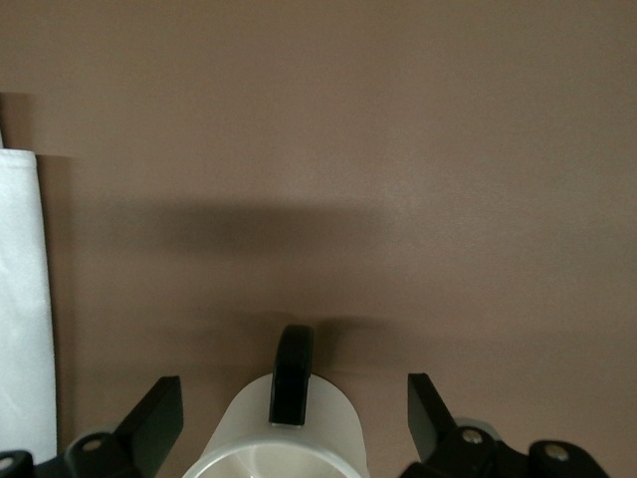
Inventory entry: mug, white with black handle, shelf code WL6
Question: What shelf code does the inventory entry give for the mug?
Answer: The shelf code given for the mug is WL6.

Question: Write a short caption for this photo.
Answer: A white mug with a black handle sits between two black gripper fingers on a brown surface.

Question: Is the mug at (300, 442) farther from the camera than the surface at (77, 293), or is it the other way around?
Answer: surface at (77, 293)

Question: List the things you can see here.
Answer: Mug, gripper fingers, white cloth-like item, brown surface

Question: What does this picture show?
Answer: It shows a close view of a plain brown surface with a white and black mug at the bottom edge, black gripper fingers on both sides of it, and a white cloth-like item at the left.

